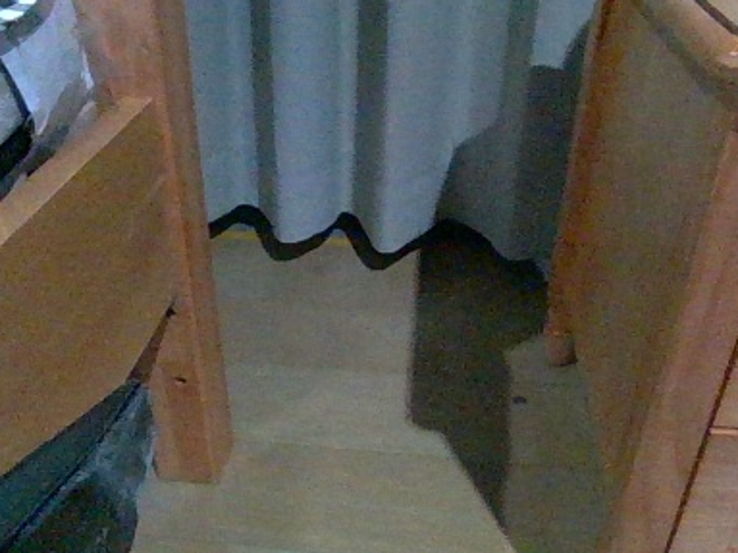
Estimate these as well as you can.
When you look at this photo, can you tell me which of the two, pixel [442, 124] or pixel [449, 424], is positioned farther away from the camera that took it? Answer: pixel [442, 124]
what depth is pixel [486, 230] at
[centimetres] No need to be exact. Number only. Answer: 103
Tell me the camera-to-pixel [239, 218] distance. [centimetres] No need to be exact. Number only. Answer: 116
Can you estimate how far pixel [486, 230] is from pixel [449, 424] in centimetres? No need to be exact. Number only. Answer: 33
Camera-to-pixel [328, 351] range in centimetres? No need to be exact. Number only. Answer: 90
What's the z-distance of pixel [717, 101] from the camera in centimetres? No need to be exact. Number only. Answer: 38
